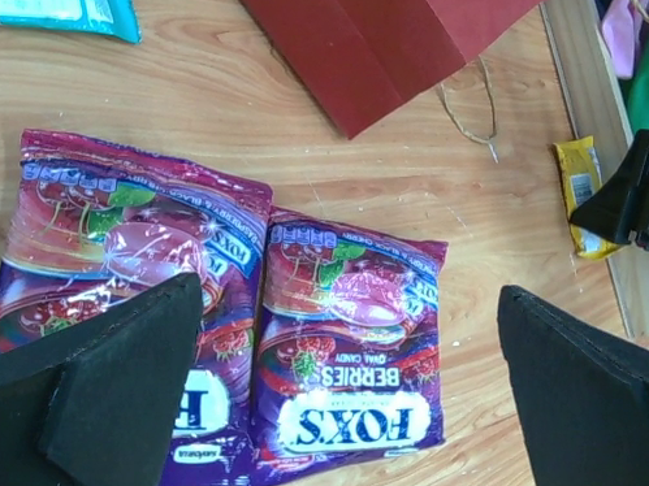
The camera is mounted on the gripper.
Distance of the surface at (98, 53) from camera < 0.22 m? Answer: No.
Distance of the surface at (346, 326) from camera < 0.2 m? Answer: No.
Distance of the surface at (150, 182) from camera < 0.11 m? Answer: No.
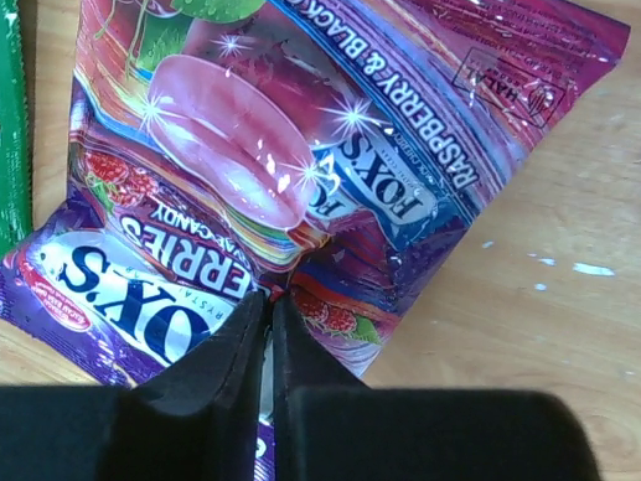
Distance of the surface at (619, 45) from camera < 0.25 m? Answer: Yes.
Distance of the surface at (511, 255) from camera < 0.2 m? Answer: Yes.
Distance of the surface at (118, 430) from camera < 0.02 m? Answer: No.
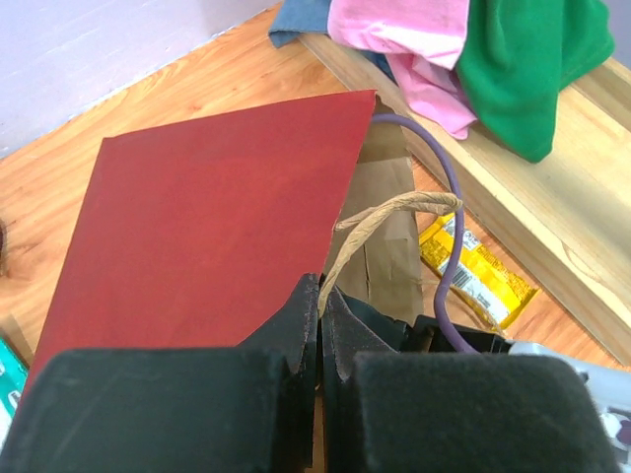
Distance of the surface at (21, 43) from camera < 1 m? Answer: Yes.
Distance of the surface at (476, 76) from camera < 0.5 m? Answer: Yes.
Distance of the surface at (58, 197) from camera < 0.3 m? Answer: No.
